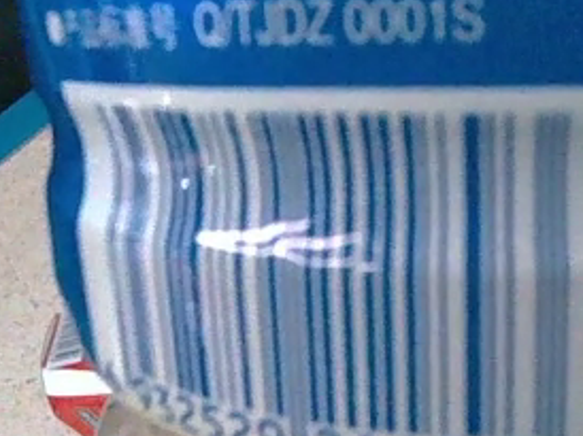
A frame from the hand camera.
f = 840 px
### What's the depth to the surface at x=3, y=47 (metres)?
I'd estimate 0.739 m.

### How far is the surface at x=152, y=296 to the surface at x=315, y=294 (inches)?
It's about 0.5 in.

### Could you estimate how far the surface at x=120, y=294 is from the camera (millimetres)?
Roughly 66 mm from the viewpoint.

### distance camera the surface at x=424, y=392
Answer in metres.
Close to 0.057 m.

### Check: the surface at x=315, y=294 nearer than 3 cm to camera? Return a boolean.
false

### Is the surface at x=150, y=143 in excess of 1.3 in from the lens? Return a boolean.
true

